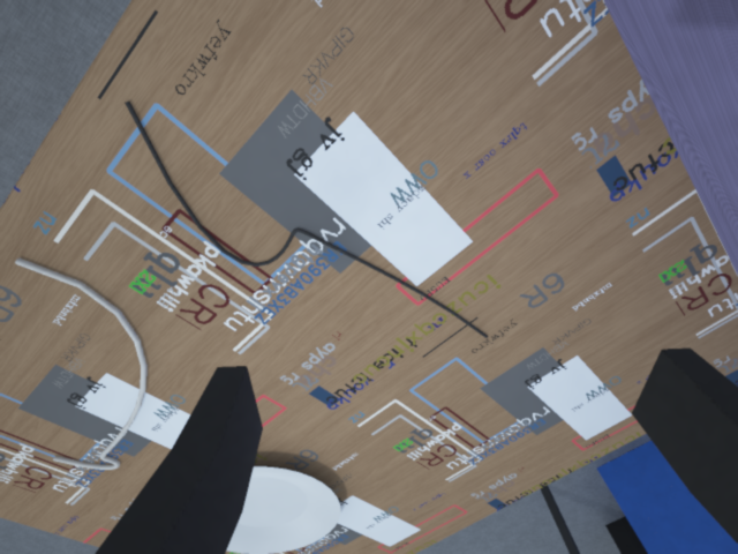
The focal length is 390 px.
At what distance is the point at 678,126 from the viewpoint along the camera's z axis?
1.081 ft

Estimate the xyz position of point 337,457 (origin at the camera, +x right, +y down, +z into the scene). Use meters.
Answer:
(-0.045, 0.259, 0.561)

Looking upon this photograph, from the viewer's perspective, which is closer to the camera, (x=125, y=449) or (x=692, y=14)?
(x=692, y=14)

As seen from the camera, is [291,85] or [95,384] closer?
[291,85]

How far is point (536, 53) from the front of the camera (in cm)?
30.9

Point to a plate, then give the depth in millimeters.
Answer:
(284, 513), 618 millimeters

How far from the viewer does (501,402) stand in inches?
20.67

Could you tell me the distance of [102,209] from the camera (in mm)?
347

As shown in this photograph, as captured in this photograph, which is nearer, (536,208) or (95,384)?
(536,208)

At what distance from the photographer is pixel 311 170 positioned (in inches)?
13.52

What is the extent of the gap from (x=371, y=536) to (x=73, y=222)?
2.172 feet

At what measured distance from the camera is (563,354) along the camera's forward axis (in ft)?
1.598

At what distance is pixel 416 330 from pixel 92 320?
13.61 inches

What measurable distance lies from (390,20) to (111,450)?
59.5 cm

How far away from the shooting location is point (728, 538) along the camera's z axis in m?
1.500

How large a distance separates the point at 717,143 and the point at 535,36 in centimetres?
16.3

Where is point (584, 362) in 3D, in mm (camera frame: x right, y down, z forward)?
(274, 109, 498)

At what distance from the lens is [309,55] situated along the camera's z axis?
0.298m
